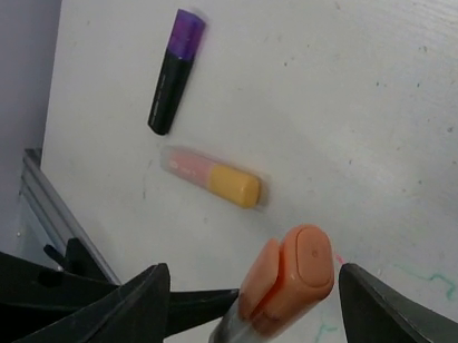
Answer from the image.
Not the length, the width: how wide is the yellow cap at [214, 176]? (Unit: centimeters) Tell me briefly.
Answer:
Width-wise, the yellow cap at [214, 176] comes in at 2.3cm.
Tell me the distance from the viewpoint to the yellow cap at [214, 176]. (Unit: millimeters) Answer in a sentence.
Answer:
The yellow cap at [214, 176] appears at a camera distance of 326mm.
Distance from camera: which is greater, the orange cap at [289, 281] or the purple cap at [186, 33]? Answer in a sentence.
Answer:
Comparing how far the orange cap at [289, 281] and the purple cap at [186, 33] are from the camera, the farther is the purple cap.
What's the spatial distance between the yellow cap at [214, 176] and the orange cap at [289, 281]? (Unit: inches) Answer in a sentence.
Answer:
The distance from the yellow cap at [214, 176] to the orange cap at [289, 281] is 8.4in.
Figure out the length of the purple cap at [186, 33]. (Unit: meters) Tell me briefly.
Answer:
The estimated length of the purple cap at [186, 33] is 0.035m.
